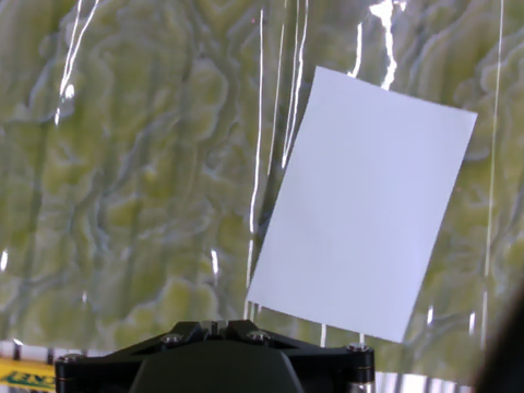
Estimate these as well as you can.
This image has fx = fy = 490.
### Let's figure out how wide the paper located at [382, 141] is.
~205 mm

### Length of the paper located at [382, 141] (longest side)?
~300 mm

